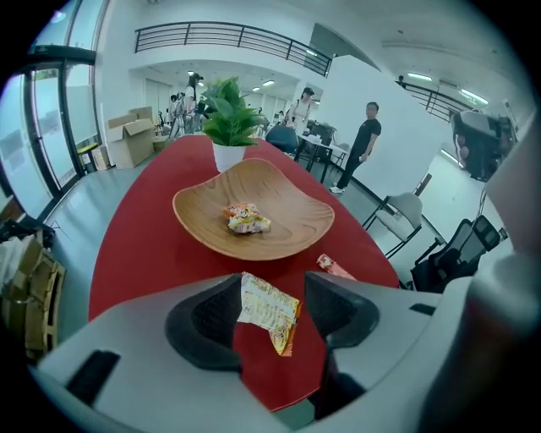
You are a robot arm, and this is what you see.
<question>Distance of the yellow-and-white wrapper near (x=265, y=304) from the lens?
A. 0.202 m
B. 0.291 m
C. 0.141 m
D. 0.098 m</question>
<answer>C</answer>
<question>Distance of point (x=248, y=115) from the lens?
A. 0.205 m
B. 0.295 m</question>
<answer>B</answer>
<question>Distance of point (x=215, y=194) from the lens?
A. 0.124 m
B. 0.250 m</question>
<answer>B</answer>
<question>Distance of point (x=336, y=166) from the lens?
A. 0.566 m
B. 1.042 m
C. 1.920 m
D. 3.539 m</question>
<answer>D</answer>
